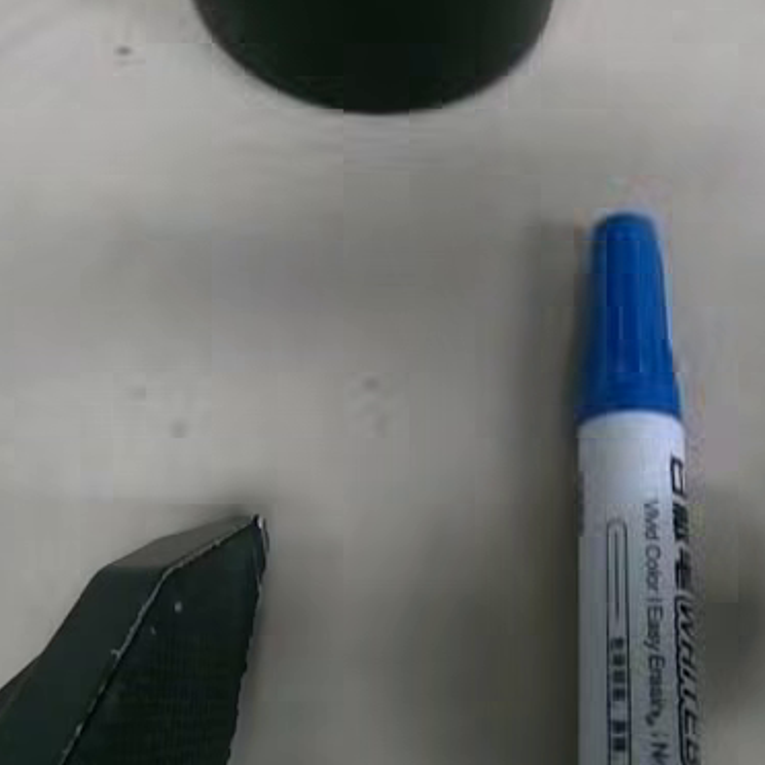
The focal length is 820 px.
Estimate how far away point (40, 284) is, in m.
0.116
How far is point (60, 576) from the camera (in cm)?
10.1
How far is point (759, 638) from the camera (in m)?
0.105
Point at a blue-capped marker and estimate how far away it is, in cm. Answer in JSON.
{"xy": [642, 513], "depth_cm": 9.7}
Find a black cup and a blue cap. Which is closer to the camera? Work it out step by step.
Black cup: at (354, 44), depth ≈ 12.5 cm
Blue cap: at (628, 377), depth ≈ 10.3 cm
Comparison: 10.3 < 12.5
Closer: blue cap
